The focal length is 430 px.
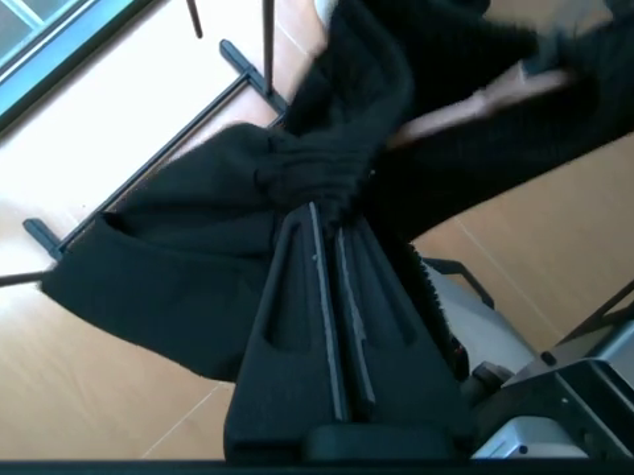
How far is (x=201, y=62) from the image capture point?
47.79 inches

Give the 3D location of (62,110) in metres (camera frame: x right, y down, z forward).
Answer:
(-0.724, -0.363, 1.170)

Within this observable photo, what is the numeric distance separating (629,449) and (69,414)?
1.280 meters

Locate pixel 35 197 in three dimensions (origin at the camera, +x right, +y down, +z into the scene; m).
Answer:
(-0.795, -0.114, 1.154)

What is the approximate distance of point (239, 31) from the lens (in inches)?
48.35

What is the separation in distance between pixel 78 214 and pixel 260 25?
2.464 feet

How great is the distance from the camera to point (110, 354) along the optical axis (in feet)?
3.856

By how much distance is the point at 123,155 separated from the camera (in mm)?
1183

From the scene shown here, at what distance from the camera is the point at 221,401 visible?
1.204 m

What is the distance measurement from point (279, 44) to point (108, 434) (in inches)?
48.04

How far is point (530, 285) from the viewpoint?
4.320 ft

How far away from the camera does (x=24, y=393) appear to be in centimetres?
115.0

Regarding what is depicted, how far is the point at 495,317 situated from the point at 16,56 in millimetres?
1437

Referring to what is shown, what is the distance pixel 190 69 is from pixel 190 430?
1035 mm

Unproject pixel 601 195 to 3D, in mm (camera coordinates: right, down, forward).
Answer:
(852, -126, 1339)

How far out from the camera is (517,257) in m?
1.314

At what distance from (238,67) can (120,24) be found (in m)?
0.361

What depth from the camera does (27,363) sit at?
3.778ft
